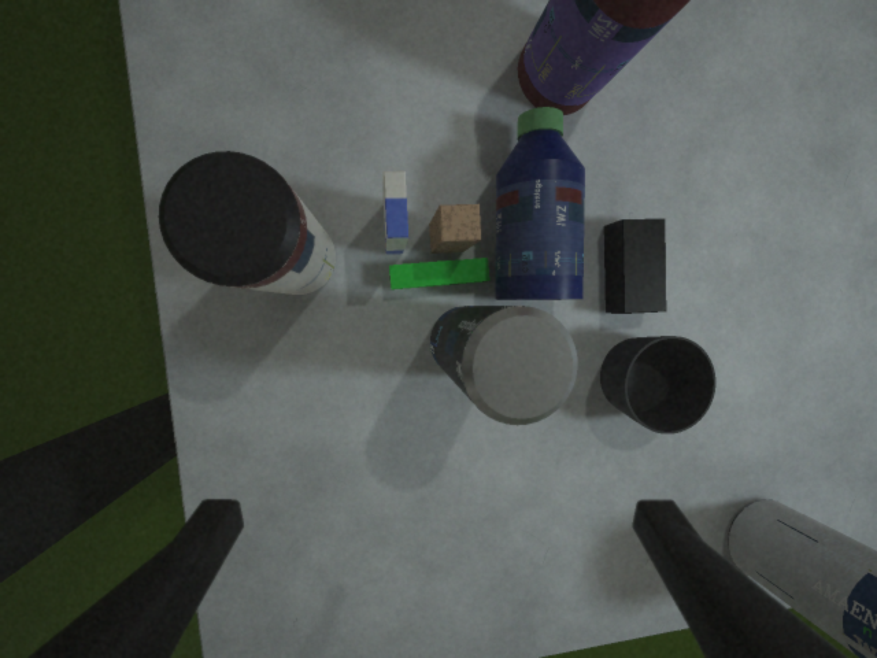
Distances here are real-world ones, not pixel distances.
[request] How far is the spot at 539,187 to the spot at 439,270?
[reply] 8.5cm
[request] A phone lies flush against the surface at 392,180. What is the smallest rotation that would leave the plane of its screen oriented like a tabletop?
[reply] 1 degree
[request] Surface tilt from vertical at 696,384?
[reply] 6 degrees
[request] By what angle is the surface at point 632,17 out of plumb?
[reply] 0 degrees
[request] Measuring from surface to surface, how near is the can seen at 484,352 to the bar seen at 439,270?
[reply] 1.6cm
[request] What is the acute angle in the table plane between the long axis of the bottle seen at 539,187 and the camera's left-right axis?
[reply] 90 degrees
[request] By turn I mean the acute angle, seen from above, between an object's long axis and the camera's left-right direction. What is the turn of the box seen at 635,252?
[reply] 87 degrees
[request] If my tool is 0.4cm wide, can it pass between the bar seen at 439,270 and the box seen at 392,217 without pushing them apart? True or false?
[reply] True
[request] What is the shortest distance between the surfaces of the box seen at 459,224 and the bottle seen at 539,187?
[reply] 1.8cm
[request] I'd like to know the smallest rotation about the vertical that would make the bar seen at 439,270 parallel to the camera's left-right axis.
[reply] 5 degrees
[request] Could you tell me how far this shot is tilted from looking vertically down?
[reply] 8 degrees
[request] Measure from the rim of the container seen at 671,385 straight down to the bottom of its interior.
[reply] 3.8cm
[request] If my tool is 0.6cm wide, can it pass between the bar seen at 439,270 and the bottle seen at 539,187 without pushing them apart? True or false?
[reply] False
